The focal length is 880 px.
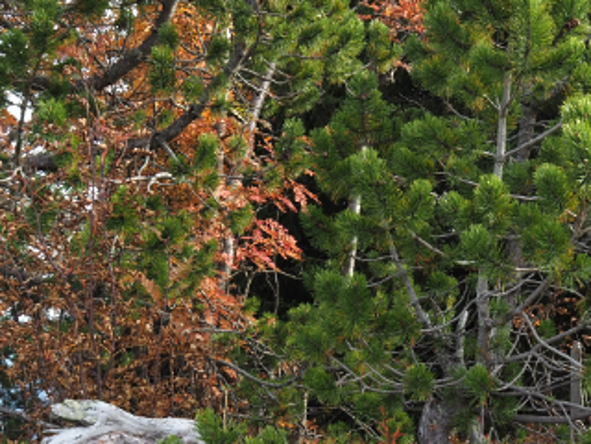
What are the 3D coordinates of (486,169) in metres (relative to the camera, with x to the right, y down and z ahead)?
(1.33, -0.37, 6.05)

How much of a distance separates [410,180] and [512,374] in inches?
47.3

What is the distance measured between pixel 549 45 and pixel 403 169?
39.0 inches

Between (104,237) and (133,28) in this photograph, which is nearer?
(104,237)

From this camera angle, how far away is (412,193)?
4268mm

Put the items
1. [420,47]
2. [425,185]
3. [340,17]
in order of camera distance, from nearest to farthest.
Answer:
[425,185] < [420,47] < [340,17]

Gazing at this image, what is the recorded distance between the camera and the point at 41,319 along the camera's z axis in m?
5.66

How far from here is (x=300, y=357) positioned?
5.03m

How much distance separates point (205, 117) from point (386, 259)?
7.25ft

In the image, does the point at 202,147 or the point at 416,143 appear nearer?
the point at 416,143

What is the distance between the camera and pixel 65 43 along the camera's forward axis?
5.69m

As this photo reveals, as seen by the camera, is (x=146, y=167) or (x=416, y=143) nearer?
(x=416, y=143)

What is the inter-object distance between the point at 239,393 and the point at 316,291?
173 cm

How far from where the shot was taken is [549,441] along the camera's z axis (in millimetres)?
7800

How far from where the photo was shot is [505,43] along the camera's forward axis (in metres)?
5.00

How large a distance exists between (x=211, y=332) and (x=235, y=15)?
6.75 feet

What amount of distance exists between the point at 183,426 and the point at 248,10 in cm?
267

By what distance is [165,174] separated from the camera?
20.1ft

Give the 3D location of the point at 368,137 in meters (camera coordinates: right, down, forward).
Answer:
(0.44, -0.50, 5.22)

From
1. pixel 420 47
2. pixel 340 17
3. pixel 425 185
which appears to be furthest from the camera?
pixel 340 17

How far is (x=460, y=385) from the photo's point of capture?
4593 millimetres

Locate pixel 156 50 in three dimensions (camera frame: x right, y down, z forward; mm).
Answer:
(-850, -1055, 5579)

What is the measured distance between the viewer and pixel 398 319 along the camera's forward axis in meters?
4.41
